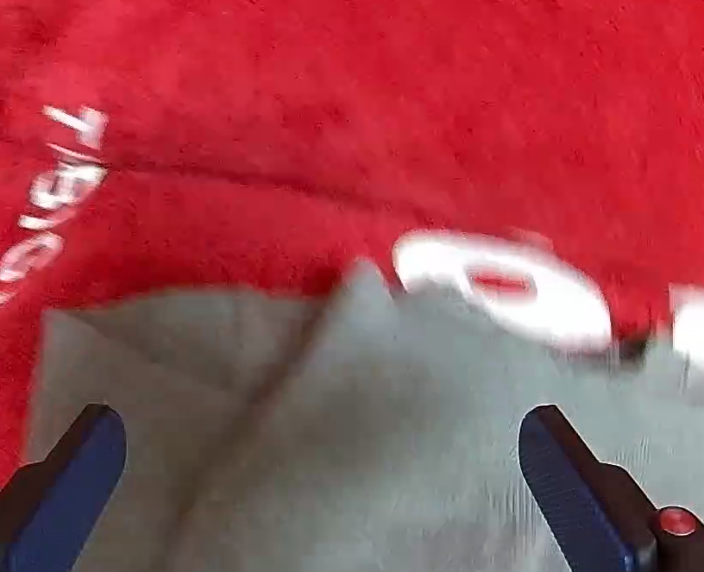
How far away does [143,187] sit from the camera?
255 mm

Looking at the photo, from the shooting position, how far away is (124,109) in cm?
21.5

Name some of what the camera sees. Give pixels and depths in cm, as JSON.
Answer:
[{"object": "small grey knitted garment", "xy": [386, 519], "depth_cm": 16.2}]

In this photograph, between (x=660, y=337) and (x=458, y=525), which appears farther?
(x=660, y=337)

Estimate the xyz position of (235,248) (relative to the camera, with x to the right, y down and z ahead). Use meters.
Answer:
(-0.053, -0.017, 0.240)

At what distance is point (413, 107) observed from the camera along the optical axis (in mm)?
203

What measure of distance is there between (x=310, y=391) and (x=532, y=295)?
16.4cm

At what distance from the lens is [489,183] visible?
237mm

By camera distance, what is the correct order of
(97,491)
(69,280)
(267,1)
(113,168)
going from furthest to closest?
(113,168) > (69,280) > (267,1) > (97,491)

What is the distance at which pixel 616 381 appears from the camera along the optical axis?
230mm

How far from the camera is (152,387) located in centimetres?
16.8

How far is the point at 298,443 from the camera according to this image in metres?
0.163

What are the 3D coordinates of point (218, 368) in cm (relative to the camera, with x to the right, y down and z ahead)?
(-4.7, 3.0, 18.5)

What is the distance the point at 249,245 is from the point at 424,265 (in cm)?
8.9

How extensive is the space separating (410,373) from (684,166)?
0.529ft

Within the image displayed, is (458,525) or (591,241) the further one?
(591,241)

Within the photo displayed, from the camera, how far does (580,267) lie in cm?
29.8

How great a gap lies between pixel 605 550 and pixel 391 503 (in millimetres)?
101
